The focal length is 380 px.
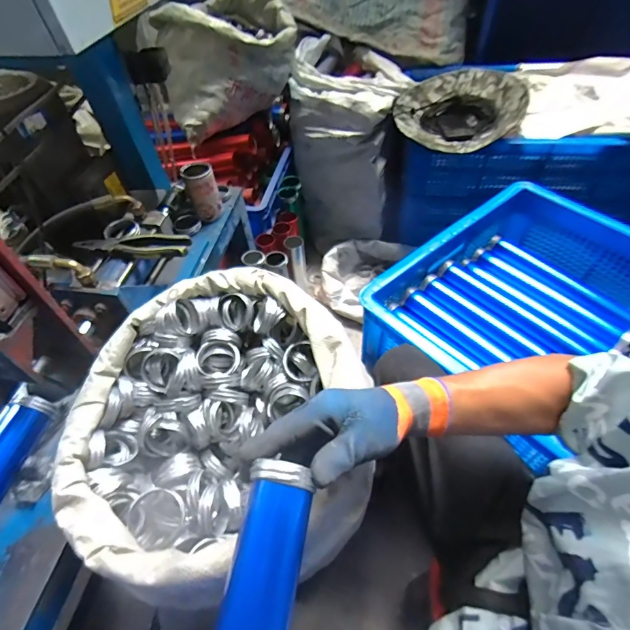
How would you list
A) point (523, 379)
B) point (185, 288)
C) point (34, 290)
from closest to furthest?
1. point (523, 379)
2. point (34, 290)
3. point (185, 288)

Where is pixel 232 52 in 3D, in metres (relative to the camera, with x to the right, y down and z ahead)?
(-0.200, -0.637, 0.919)

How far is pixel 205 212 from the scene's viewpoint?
811 mm

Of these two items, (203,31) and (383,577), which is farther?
(203,31)

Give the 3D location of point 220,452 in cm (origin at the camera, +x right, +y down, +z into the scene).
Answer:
(-12.4, 18.0, 49.5)

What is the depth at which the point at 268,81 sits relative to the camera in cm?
99.9

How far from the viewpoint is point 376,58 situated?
1.17 metres

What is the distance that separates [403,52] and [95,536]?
1416mm

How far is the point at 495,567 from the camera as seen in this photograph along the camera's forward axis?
450mm

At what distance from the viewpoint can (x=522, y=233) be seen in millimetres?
880

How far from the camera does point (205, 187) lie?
0.79 metres

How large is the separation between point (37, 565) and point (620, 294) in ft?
3.51

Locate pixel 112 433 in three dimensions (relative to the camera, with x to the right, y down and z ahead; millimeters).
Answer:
(-263, 153, 493)

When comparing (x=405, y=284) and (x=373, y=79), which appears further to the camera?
(x=373, y=79)

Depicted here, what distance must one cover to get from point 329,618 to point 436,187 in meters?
1.11

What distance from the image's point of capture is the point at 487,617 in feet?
1.33

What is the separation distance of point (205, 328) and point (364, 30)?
1.14 m

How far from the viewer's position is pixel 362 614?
765mm

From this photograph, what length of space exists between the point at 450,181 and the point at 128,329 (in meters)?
0.96

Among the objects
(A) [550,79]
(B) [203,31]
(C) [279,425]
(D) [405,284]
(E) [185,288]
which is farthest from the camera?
(A) [550,79]

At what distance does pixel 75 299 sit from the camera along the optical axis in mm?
576

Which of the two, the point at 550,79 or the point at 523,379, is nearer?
the point at 523,379

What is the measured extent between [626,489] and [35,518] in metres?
0.62
